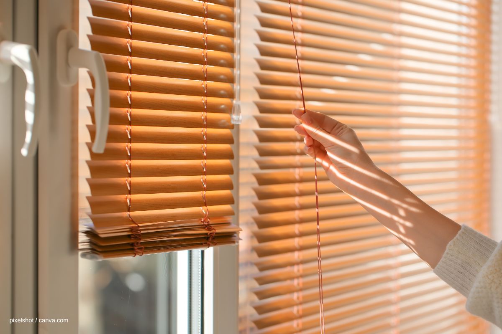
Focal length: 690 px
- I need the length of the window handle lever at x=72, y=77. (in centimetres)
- About 15.7 centimetres.
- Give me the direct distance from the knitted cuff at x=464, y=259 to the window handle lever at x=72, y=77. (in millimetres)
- About 584 millimetres.
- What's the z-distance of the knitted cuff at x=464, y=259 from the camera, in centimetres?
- About 94.4 centimetres.
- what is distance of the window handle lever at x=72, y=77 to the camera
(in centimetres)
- About 91.0 centimetres.
